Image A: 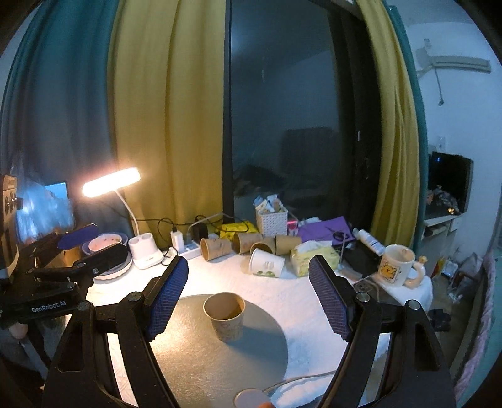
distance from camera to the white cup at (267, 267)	19.0 inches
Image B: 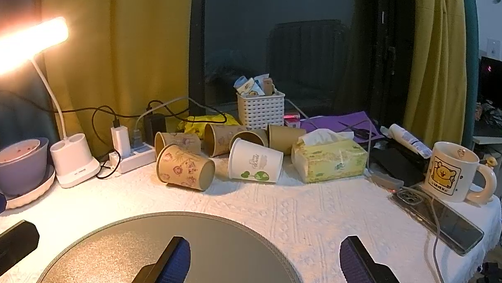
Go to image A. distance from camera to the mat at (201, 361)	10.0 inches
